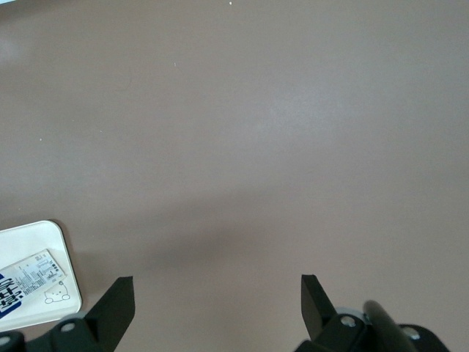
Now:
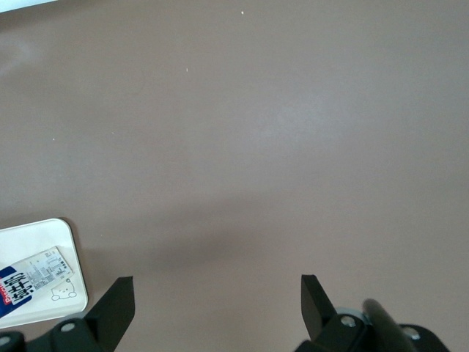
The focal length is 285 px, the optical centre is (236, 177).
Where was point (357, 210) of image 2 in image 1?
[354, 204]
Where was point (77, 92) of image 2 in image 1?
[63, 90]
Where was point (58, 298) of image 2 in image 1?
[52, 301]
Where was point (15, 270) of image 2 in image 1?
[2, 276]
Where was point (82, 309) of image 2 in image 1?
[76, 312]
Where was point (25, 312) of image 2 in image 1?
[17, 316]
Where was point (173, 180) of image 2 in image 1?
[164, 179]
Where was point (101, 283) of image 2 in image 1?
[95, 285]
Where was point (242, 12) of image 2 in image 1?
[230, 3]
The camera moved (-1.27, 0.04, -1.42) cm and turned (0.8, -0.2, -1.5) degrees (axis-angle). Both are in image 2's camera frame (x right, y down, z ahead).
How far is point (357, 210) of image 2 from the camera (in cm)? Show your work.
Same point in image 1: (354, 204)
Lens distortion: small
With the camera's turn undone = (354, 204) rotated by (-0.8, 0.2, 1.5) degrees = (355, 211)
Parallax in x = 355 − 357 = -2 px, too small to triangulate
Depth ≈ 57.1 cm
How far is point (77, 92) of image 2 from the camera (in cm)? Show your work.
Same point in image 1: (63, 90)
Lens distortion: small
With the camera's turn undone = (63, 90) rotated by (-0.8, 0.2, 1.5) degrees = (67, 90)
Parallax in x = 67 − 77 = -10 px
Pixels from centre = 67 − 236 = -169 px
Depth = (focal length × move right − pixels from centre × move ahead) ÷ parallax = (285 × (-1.27) − (-169) × (-1.42)) ÷ (-10) = (-361.95 − 239.98) ÷ (-10) = -601.93 ÷ (-10) = 60.2 cm
